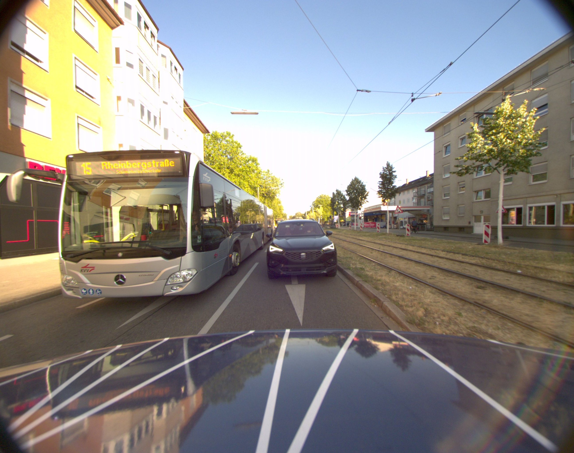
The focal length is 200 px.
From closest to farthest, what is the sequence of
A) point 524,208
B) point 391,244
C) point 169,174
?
point 169,174 → point 391,244 → point 524,208

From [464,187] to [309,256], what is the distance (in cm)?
2819

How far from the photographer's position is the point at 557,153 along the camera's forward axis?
50.2ft

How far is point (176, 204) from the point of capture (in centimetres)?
361

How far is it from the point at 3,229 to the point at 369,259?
43.8 feet

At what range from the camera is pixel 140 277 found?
3334 millimetres

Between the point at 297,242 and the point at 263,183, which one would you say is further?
the point at 263,183

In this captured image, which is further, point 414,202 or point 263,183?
point 414,202

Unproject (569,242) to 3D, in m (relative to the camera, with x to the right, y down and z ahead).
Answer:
(18.38, 0.91, 13.17)

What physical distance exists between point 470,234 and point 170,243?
26.4m

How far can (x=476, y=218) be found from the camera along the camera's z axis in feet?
73.5

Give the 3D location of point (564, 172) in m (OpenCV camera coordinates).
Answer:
(20.46, -4.18, 14.92)

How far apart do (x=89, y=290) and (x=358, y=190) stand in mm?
30095

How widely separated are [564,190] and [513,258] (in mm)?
14318

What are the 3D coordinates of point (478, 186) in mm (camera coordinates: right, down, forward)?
(20475, -4563, 21703)

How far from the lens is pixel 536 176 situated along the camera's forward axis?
59.4 ft

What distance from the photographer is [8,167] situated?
721 centimetres

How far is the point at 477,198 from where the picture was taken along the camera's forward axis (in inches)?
878

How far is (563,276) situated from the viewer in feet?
17.6

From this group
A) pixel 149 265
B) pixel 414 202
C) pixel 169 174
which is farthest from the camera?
pixel 414 202

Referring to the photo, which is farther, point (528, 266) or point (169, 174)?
point (528, 266)

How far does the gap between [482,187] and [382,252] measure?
803 inches

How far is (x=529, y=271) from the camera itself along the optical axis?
235 inches
